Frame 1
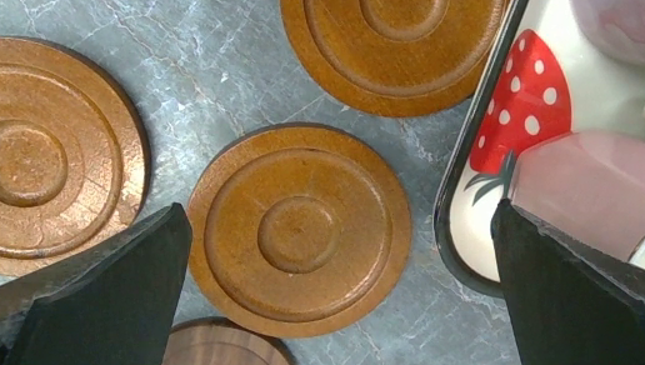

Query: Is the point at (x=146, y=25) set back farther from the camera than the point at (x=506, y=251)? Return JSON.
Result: {"value": true}
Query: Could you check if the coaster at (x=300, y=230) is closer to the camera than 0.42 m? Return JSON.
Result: {"value": true}
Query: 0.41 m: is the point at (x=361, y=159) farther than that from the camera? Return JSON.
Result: {"value": false}
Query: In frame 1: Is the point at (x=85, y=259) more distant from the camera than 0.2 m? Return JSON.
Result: {"value": false}
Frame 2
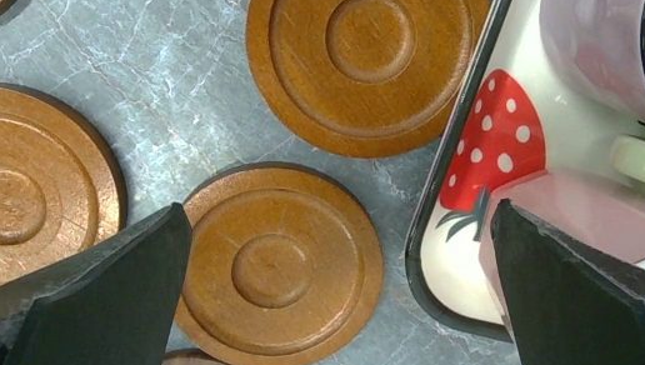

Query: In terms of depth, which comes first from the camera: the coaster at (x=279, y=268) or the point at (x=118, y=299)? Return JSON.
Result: {"value": "point at (x=118, y=299)"}
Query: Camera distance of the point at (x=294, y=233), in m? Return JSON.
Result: {"value_m": 0.265}
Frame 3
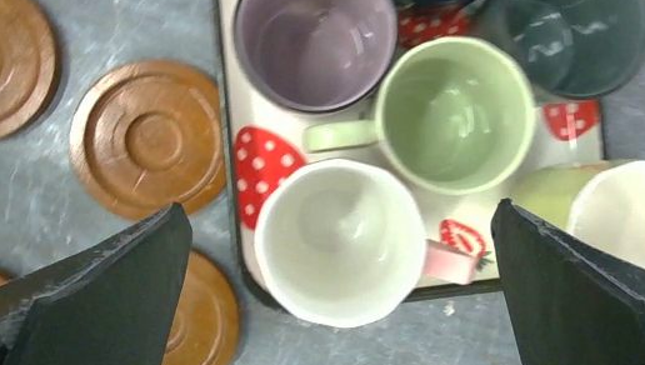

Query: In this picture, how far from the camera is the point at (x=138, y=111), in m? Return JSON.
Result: {"value_m": 0.365}
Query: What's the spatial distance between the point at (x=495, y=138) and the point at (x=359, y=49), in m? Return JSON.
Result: {"value_m": 0.111}
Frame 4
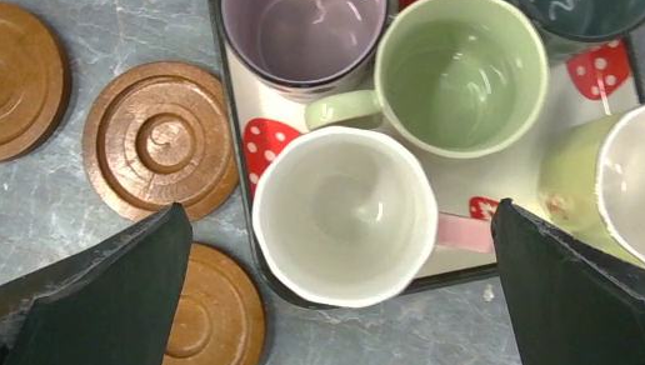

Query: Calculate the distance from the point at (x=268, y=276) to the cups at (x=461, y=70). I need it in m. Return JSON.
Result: {"value_m": 0.187}
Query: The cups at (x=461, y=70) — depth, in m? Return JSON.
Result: {"value_m": 0.356}
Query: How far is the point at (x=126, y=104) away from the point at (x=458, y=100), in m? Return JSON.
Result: {"value_m": 0.221}
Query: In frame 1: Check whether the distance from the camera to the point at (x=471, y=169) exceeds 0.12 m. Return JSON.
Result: {"value": true}
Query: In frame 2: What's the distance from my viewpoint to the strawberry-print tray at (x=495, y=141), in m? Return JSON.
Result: {"value_m": 0.260}
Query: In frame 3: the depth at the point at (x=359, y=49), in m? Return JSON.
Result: {"value_m": 0.366}
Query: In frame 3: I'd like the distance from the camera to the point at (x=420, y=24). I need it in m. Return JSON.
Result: {"value_m": 0.375}
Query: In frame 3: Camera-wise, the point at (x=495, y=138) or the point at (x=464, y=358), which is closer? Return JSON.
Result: {"value": "point at (x=495, y=138)"}
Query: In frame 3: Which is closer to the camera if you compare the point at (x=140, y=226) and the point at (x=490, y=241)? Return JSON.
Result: {"value": "point at (x=140, y=226)"}
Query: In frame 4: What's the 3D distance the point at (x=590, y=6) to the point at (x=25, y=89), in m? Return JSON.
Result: {"value_m": 0.374}
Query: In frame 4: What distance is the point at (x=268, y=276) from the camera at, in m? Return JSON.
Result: {"value_m": 0.357}
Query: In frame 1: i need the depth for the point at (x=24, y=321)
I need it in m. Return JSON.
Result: {"value_m": 0.076}
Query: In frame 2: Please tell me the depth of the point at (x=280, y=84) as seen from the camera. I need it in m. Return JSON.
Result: {"value_m": 0.240}
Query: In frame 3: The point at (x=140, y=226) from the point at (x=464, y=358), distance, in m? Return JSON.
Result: {"value_m": 0.323}
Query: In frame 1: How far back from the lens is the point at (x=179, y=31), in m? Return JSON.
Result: {"value_m": 0.240}
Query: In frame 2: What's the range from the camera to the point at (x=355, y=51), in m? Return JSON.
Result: {"value_m": 0.242}
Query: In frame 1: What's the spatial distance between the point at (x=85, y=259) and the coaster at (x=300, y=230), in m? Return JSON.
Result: {"value_m": 0.165}
